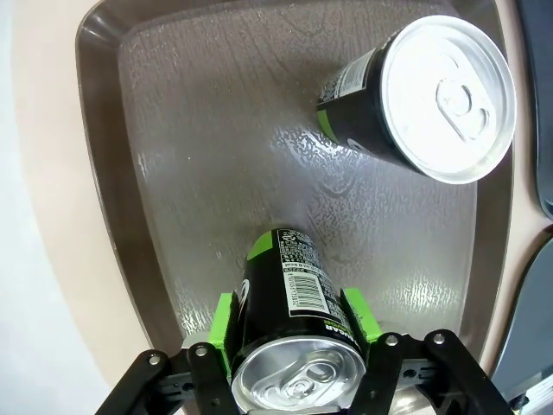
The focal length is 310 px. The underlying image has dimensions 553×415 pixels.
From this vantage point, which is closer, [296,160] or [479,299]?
[296,160]

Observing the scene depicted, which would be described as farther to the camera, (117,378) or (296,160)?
(117,378)

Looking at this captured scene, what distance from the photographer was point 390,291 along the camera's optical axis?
0.772 ft

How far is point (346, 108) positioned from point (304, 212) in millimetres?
105

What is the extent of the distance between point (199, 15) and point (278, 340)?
187 mm

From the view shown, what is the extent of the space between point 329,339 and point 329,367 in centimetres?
1.3

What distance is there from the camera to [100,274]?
0.218 meters

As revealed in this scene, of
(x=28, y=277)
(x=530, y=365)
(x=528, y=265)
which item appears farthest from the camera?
(x=530, y=365)

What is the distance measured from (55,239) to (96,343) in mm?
107

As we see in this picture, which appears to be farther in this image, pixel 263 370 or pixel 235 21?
pixel 235 21

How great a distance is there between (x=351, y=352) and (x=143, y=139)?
175 millimetres

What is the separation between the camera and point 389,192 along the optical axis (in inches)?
8.17

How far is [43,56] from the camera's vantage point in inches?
6.20

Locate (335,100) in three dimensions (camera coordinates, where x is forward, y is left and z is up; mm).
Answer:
(127, -23, 53)

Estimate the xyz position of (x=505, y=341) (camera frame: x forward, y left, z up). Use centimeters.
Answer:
(27.2, -25.3, -13.4)

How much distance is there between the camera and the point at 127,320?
0.234m

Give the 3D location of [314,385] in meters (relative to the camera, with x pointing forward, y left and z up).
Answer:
(0.103, -0.011, -0.059)

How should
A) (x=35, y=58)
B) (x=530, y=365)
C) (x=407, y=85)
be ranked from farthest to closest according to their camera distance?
1. (x=530, y=365)
2. (x=35, y=58)
3. (x=407, y=85)

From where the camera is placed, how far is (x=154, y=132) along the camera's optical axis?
185 mm

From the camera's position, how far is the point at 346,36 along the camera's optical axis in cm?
17.2

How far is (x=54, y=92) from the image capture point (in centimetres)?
16.8

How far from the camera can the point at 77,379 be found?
0.857ft

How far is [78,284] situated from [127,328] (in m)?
0.057
